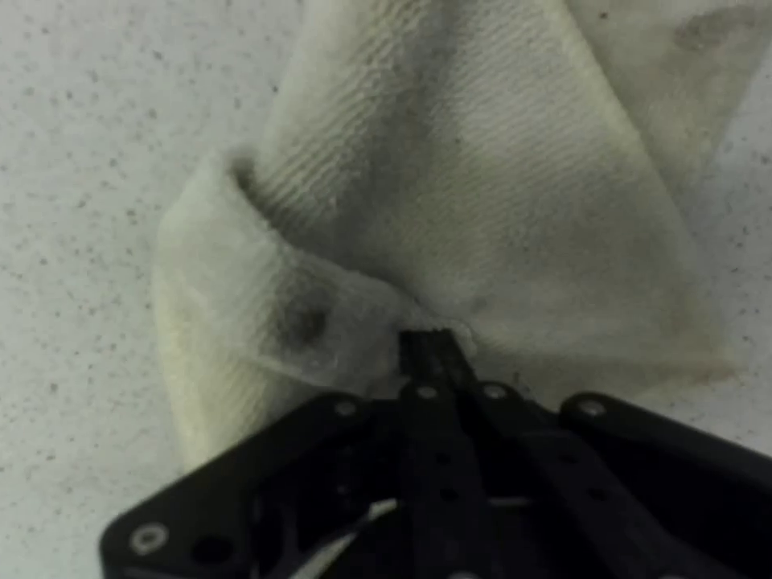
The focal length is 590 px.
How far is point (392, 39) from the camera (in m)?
0.130
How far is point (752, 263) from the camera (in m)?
0.173
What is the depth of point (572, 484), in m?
0.091
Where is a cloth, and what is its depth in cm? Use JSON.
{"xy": [494, 127], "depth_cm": 14.6}
